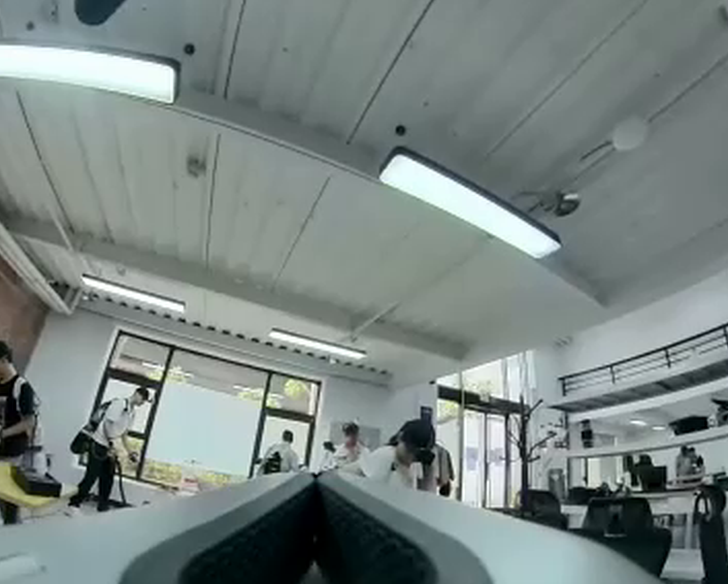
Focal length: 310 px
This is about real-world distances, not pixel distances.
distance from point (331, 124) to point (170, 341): 12 feet.
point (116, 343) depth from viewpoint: 11 feet.
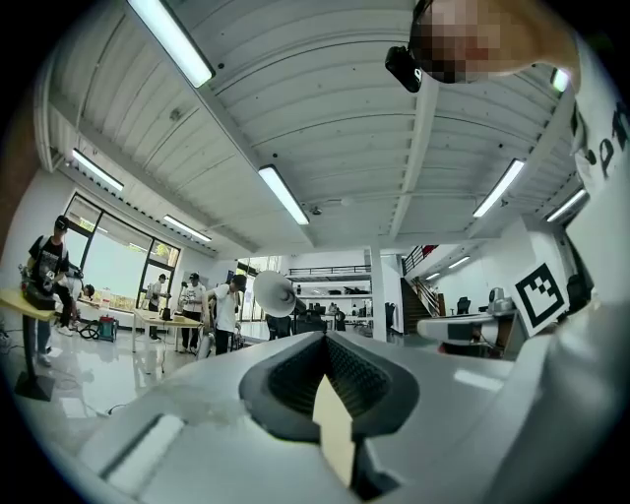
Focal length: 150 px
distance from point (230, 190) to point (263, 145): 3 feet.
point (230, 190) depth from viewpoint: 6 feet.
